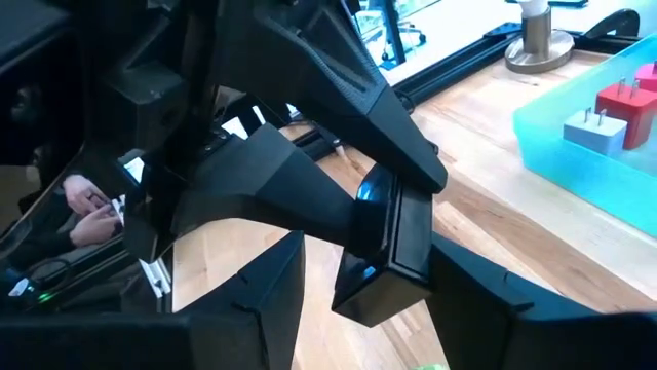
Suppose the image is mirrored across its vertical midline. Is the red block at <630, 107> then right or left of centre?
Left.
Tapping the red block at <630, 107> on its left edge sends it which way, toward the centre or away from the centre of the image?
Away from the centre.
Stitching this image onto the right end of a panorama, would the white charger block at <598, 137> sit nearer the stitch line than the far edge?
No.
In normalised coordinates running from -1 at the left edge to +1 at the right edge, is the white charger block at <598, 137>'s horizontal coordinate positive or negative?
Positive.
